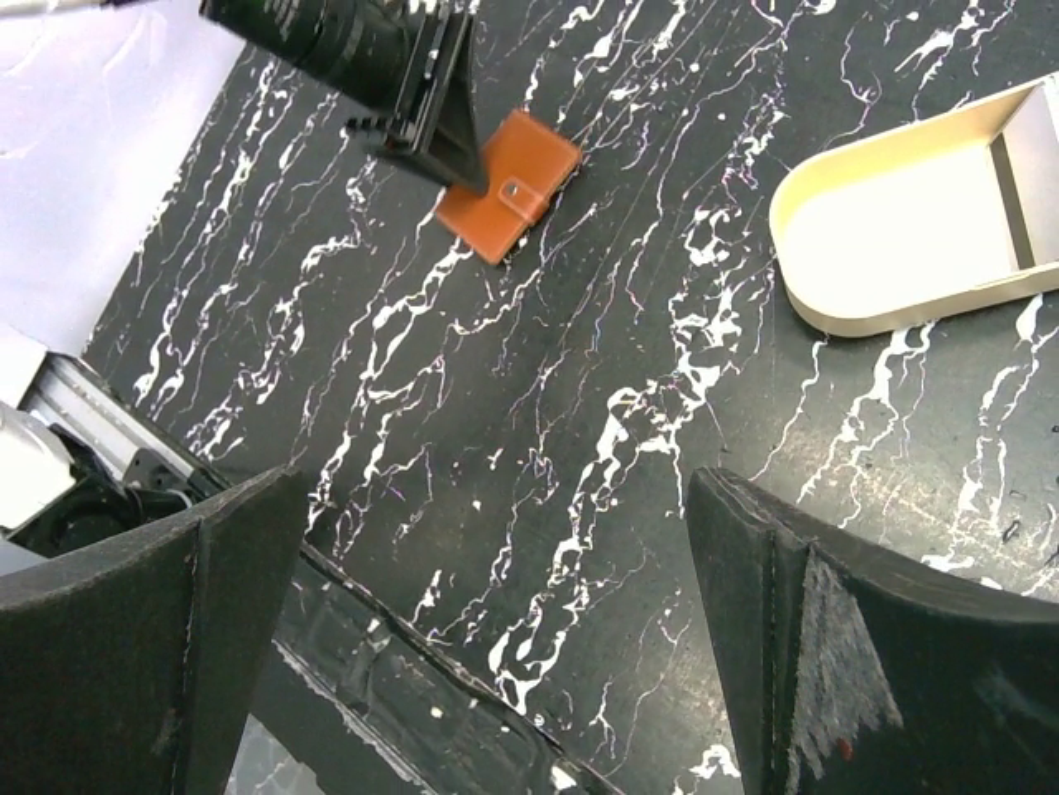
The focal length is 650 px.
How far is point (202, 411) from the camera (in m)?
0.589
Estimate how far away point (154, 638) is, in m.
0.085
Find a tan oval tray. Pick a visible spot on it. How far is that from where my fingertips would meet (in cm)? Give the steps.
Where the fingertips would meet: at (495, 477), depth: about 14.9 cm
Tan oval tray: at (828, 298), depth: about 38.1 cm
Forward = object depth - fingertip depth = 38.1 - 14.9 = 23.2 cm
Right of the fingertips: about 18.3 cm
Down from the fingertips: about -7.8 cm
Total distance = sqrt(forward^2 + right^2 + down^2) = sqrt(23.2^2 + 18.3^2 + (-7.8)^2) = 30.6 cm
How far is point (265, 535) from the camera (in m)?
0.122
